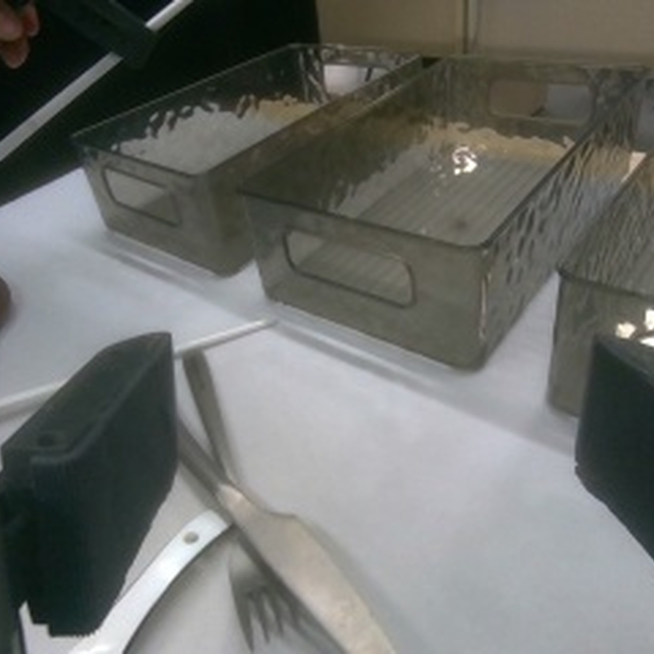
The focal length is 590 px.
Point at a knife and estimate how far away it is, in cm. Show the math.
Pixel: (287, 549)
Edge pixels: (259, 559), (301, 521)
Apparent size = √((301 - 259)² + (559 - 521)²) = 57 px
True size ≈ 2.1 cm
Distance from the camera = focal length · true size / apparent size = 590 · 2.1 / 57 = 21.7 cm
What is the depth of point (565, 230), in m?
0.350
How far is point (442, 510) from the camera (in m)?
0.247
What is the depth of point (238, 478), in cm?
27.4
